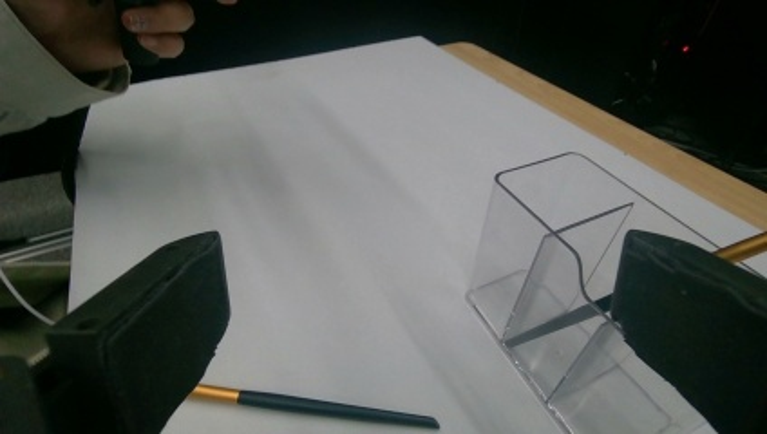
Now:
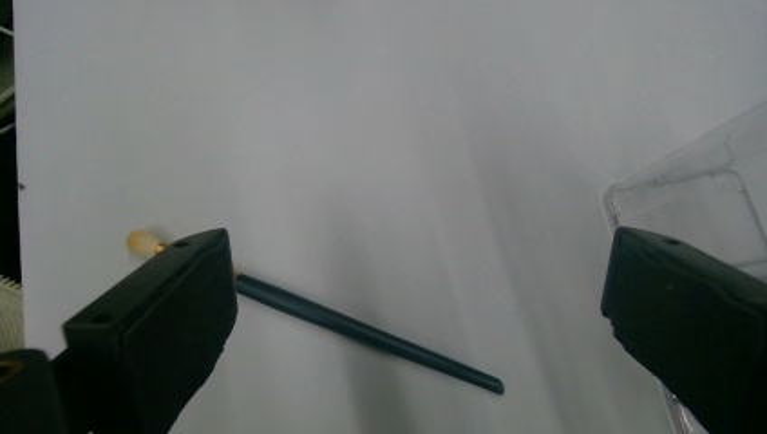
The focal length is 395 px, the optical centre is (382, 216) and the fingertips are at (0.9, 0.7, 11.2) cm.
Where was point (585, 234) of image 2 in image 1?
[462, 320]
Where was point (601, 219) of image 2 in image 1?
[468, 310]
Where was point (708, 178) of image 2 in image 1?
[515, 275]
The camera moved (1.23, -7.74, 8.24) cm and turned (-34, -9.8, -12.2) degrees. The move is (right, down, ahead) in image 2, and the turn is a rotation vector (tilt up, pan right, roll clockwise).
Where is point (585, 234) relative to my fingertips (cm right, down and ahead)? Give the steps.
Same point in image 1: (462, 320)
Lens distortion: small
Corrected for the turn = (462, 320) rotated by (34, 9.8, 12.2) degrees = (539, 103)
Parallax in y = 103 - 234 = -131 px
Pixels from centre = 103 - 216 = -113 px
Depth = (focal length * move down - pixels from centre * move ahead) / parallax = (395 * (-7.74) - (-113) * 8.24) / (-131) = (-3057.3 - (-931.12)) / (-131) = -2126.18 / (-131) = 16.2 cm
Right of the camera = (x - centre x) * depth / focal length = (585 - 382) * 16.2 / 395 = 8.3 cm
Down from the camera = (y - centre y) * depth / focal length = (234 - 216) * 16.2 / 395 = 0.7 cm
Offset = (right, down, depth) - fingertips = (8.3, 0.7, 16.2) - (0.9, 0.7, 11.2) = (7.4, 0.0, 5.0) cm
Is that point where the fingertips would close? no
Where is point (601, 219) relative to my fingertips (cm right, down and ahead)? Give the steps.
Same point in image 1: (468, 310)
Lens distortion: small
Corrected for the turn = (468, 310) rotated by (34, 9.8, 12.2) degrees = (550, 94)
Parallax in y = 94 - 219 = -125 px
Pixels from centre = 94 - 216 = -122 px
Depth = (focal length * move down - pixels from centre * move ahead) / parallax = (395 * (-7.74) - (-122) * 8.24) / (-125) = (-3057.3 - (-1005.28)) / (-125) = -2052.02 / (-125) = 16.4 cm
Right of the camera = (x - centre x) * depth / focal length = (601 - 382) * 16.4 / 395 = 9.1 cm
Down from the camera = (y - centre y) * depth / focal length = (219 - 216) * 16.4 / 395 = 0.1 cm
Offset = (right, down, depth) - fingertips = (9.1, 0.1, 16.4) - (0.9, 0.7, 11.2) = (8.2, -0.6, 5.2) cm
Is that point where the fingertips would close? no
